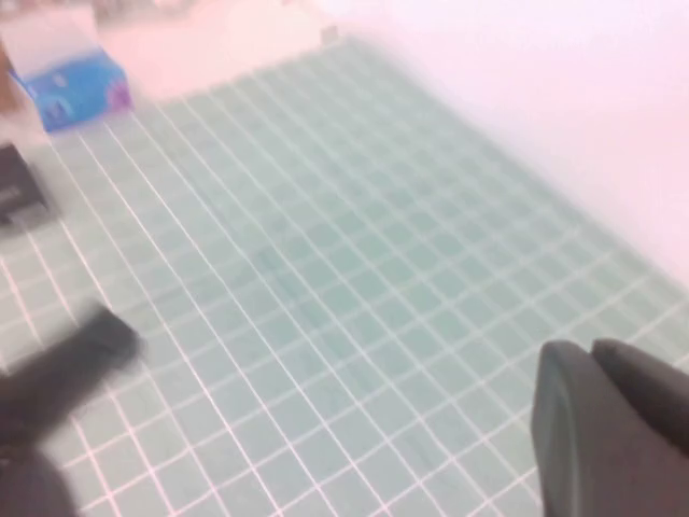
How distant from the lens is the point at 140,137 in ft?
2.65

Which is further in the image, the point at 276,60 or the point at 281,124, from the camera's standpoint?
the point at 276,60

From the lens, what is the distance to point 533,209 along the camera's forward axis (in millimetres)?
735

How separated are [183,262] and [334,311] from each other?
16.6cm

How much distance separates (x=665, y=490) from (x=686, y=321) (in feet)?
2.08

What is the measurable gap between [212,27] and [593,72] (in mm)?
584

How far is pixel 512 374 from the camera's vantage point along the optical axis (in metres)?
0.58

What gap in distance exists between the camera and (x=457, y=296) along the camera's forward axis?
64.3 cm

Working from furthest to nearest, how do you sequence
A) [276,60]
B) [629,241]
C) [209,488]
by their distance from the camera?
[276,60] > [629,241] > [209,488]

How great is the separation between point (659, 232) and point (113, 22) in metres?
0.83

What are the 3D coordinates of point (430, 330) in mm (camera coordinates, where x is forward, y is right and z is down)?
(612, 82, 54)

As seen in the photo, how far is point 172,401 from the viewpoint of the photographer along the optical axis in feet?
1.82

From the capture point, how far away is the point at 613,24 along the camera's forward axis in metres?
0.63

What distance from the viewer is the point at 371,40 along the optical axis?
0.98 m

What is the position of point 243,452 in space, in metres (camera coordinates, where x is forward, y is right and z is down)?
(0.524, -0.079, 0.144)

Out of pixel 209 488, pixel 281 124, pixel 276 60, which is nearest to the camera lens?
pixel 209 488

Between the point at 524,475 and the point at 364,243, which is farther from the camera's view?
the point at 364,243

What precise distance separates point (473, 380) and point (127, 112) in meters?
0.56

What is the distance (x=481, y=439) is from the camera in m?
0.54

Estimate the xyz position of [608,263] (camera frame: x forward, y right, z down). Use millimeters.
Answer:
(680, 276, -9)

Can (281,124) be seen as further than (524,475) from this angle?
Yes

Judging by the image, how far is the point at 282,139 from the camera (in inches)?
32.05

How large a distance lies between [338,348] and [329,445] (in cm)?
9.7
